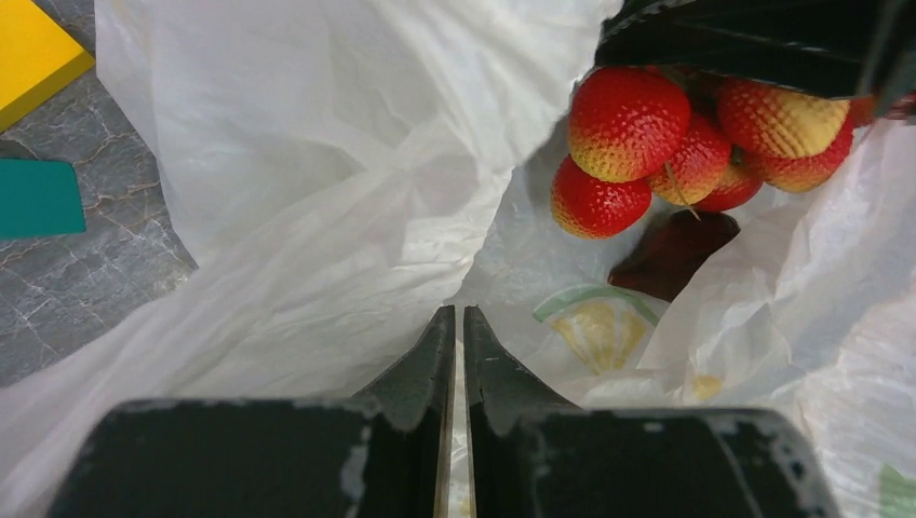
**Which is the farther of the teal block at pixel (39, 189) and the red-yellow fruit at pixel (631, 107) from the gripper's fingertips?**
the teal block

**quick one: in the image, would the red-yellow fruit at pixel (631, 107) go down or up to get to the plastic bag at pixel (325, 242)?**
down

**Without moving the gripper, would the plastic bag at pixel (325, 242) need to be moved left to get in line with it? Write 1 for yes and 0 for no.**
0

**Will the fingertips go beyond the plastic bag at pixel (325, 242) if the gripper is pushed forward 9.2 cm? Write 1 for yes and 0 for no.**
1

